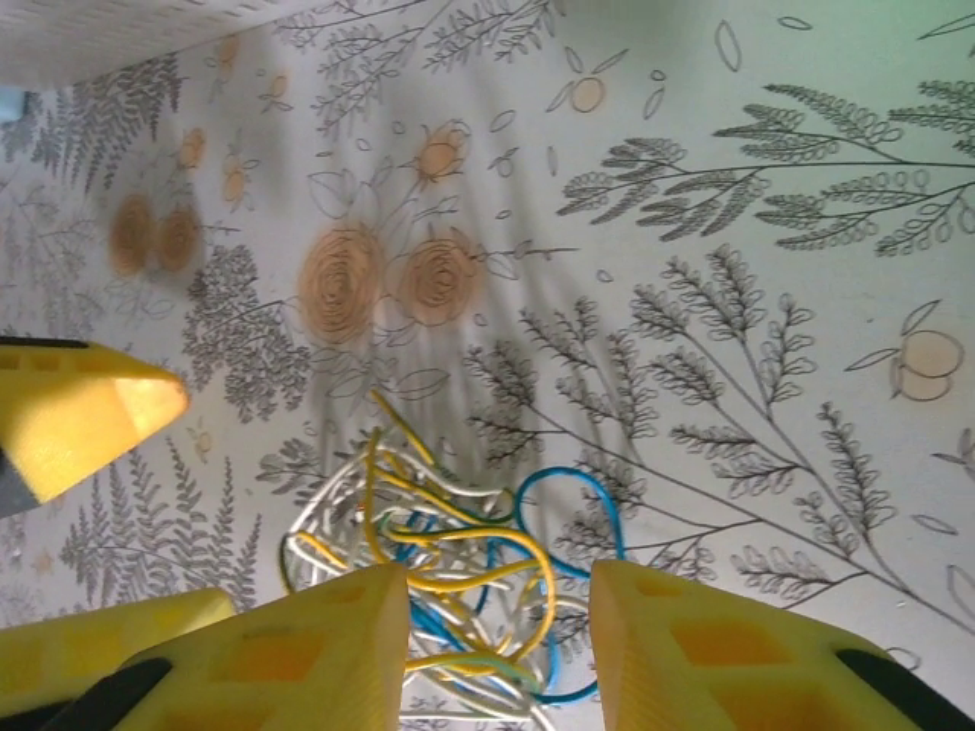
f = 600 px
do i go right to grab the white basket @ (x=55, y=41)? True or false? False.
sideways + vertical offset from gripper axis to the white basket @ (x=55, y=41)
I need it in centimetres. 17.5 cm left / 8.9 cm up.
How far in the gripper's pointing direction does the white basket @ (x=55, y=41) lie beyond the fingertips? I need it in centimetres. 20.1 cm.
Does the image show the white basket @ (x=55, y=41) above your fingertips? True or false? True.
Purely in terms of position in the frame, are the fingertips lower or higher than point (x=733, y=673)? Higher.
